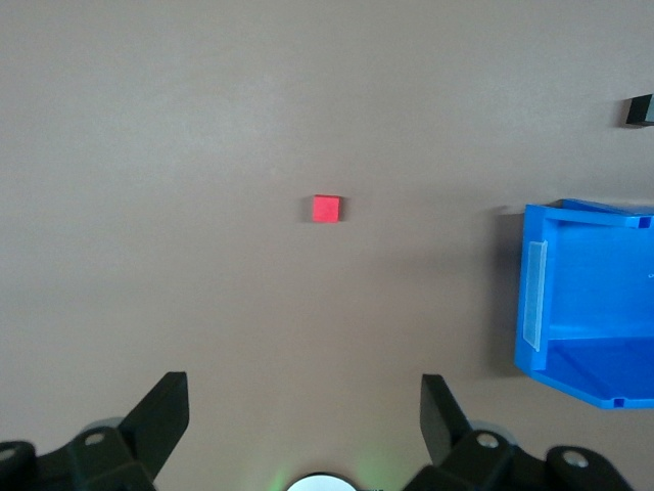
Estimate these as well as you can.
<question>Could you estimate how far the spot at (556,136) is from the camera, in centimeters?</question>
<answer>57.1 cm or so.</answer>
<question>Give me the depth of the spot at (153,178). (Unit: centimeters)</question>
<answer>Estimated at 59.0 cm.</answer>
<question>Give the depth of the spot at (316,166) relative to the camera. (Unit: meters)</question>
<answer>It's 0.585 m away.</answer>
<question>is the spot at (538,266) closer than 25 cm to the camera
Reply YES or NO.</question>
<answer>NO</answer>
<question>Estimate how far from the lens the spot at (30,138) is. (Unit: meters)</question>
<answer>0.579 m, roughly.</answer>
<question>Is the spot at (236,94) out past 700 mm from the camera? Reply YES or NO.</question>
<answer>NO</answer>
